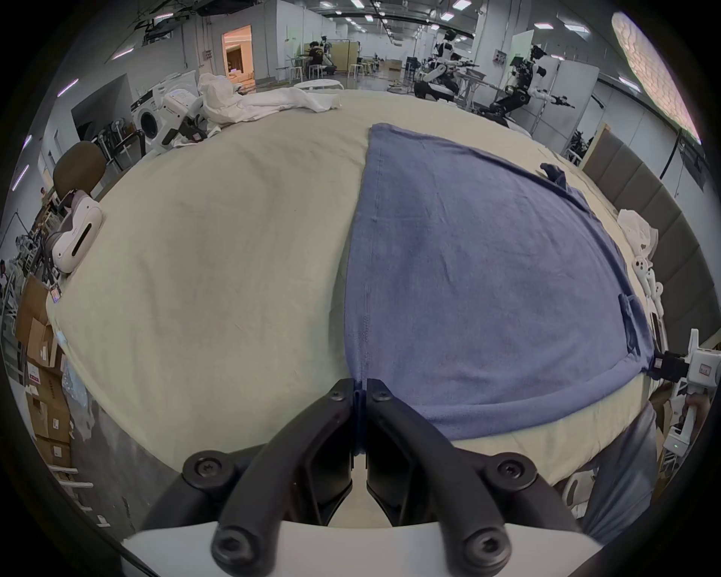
### Say the depth of the surface at (x=429, y=157). Roughly is fine.
The surface at (x=429, y=157) is at a depth of 29 centimetres.

### How far would I have to move to get from the surface at (x=217, y=429) to the surface at (x=310, y=363) in a straight line? Roughly is fine.
The segment joining the surface at (x=217, y=429) and the surface at (x=310, y=363) has a length of 9 centimetres.

### Please report the distance between the lens and the surface at (x=306, y=345). Roughly is fine.
The range from the camera to the surface at (x=306, y=345) is 14 centimetres.

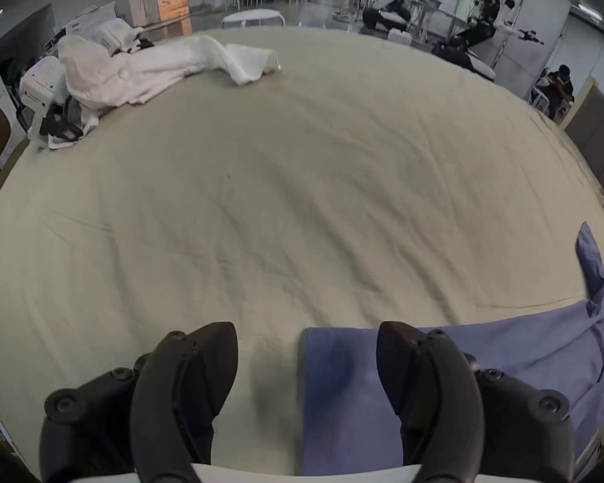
### Say the depth of the surface at (x=184, y=61). Roughly is fine.
The surface at (x=184, y=61) is at a depth of 27 centimetres.

### How far would I have to move to get from the surface at (x=272, y=31) to the surface at (x=184, y=61) in a straight line? Roughly is fine.
The segment joining the surface at (x=272, y=31) and the surface at (x=184, y=61) has a length of 34 centimetres.

### Please report the distance between the lens and the surface at (x=272, y=31). Roughly is fine.
The range from the camera to the surface at (x=272, y=31) is 43 centimetres.

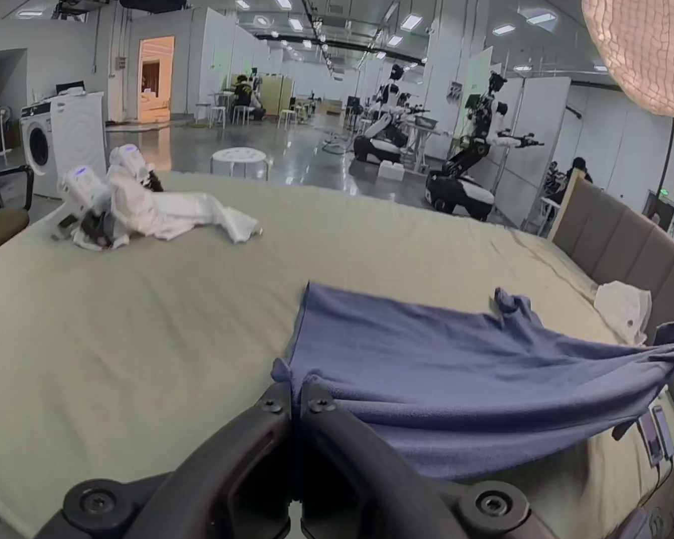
### Say the depth of the surface at (x=456, y=181). Roughly is fine.
The surface at (x=456, y=181) is at a depth of 252 centimetres.

### How far would I have to move to get from the surface at (x=469, y=267) to the surface at (x=256, y=183) in a straight line? Roughly is fine.
The segment joining the surface at (x=469, y=267) and the surface at (x=256, y=183) has a length of 77 centimetres.

### Please report the distance between the lens and the surface at (x=300, y=159). Roughly is fine.
The range from the camera to the surface at (x=300, y=159) is 355 centimetres.

